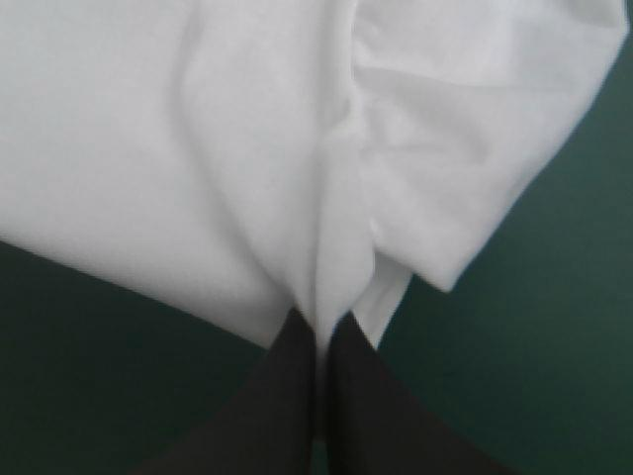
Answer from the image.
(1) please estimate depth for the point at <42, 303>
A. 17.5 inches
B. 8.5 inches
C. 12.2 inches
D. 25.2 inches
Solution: B
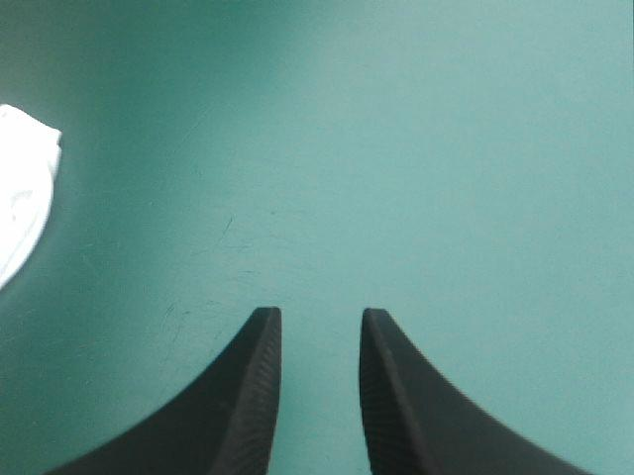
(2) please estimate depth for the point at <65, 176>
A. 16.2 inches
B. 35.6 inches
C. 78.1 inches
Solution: A
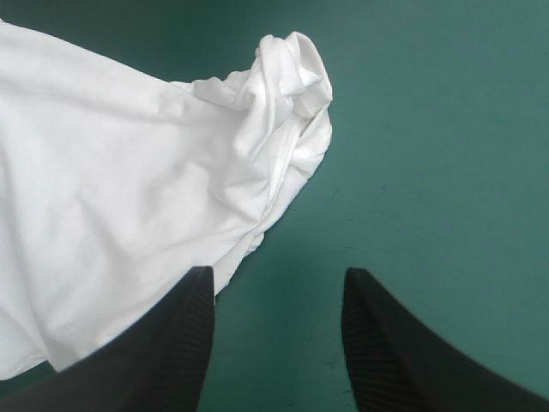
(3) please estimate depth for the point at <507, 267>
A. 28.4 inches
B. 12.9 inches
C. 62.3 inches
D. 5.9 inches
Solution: B
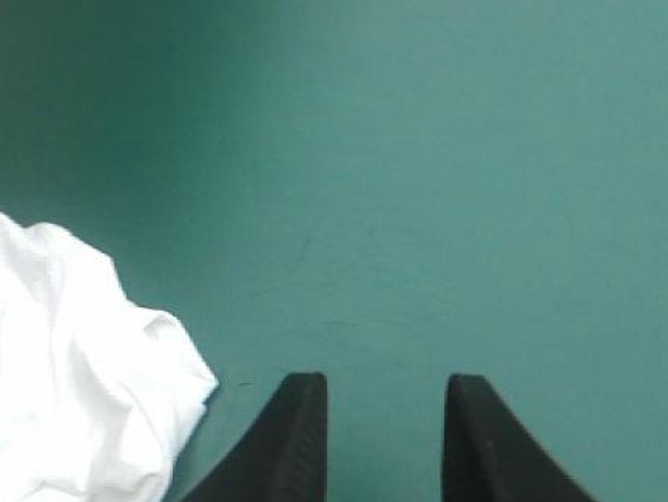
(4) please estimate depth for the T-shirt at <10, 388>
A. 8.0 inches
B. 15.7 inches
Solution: B
